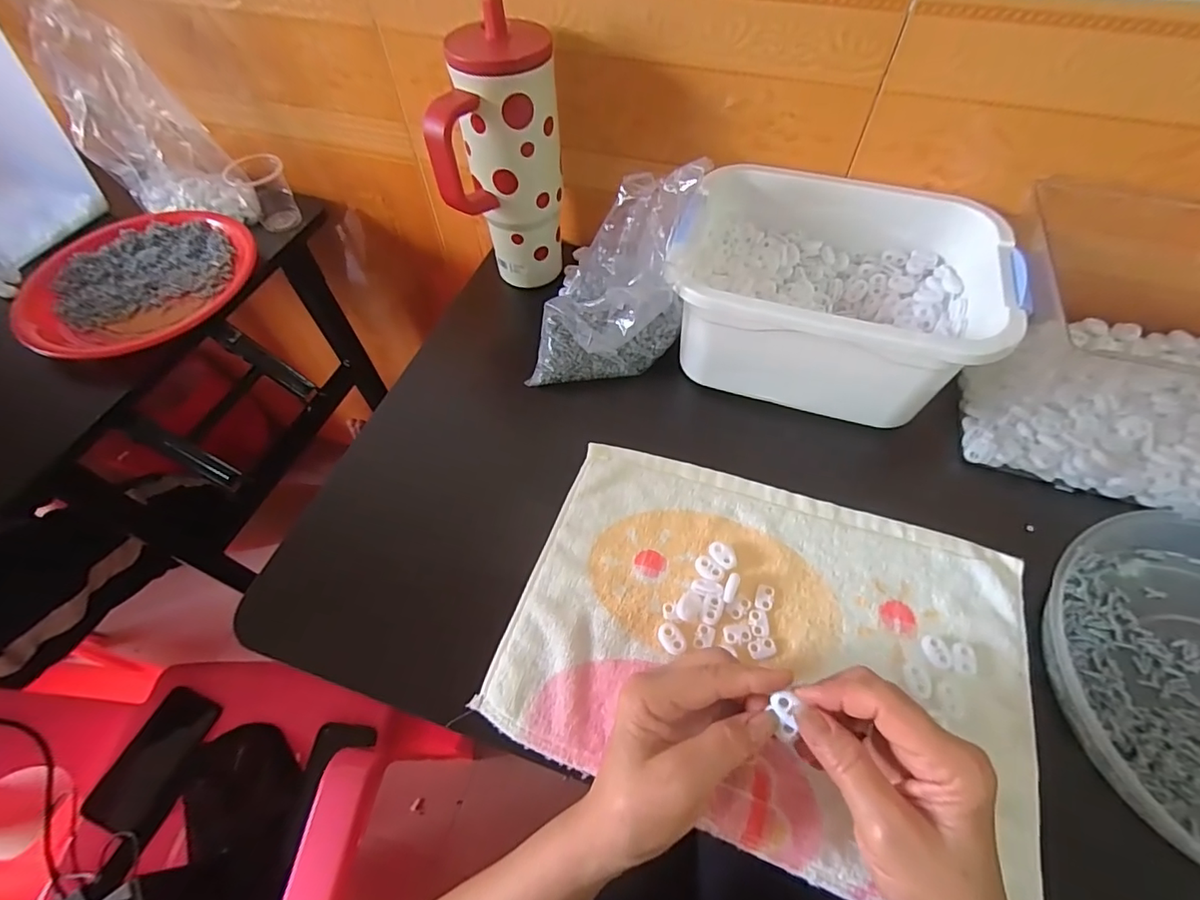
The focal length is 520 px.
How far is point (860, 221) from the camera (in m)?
0.396
